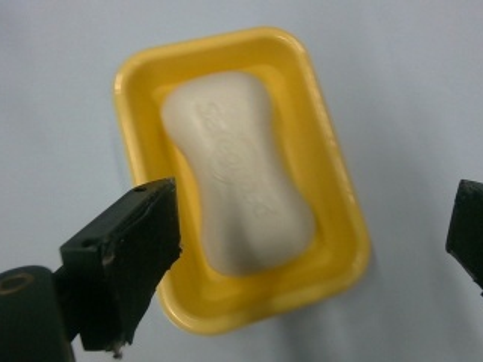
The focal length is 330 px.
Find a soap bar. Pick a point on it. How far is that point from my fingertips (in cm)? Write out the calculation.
Where the fingertips would meet: at (306, 199), depth ≈ 11.2 cm
Soap bar: at (257, 217), depth ≈ 13.5 cm
Ahead = object depth - fingertip depth = 13.5 - 11.2 = 2.3 cm
Right of the fingertips ≈ -1.8 cm
Down from the fingertips ≈ 0.9 cm
Total distance = √(ahead² + right² + down²) = √(2.3² + (-1.8)² + 0.9²) = 3.1 cm
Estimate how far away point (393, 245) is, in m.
0.183
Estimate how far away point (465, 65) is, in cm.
21.0
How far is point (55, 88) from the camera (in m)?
0.176
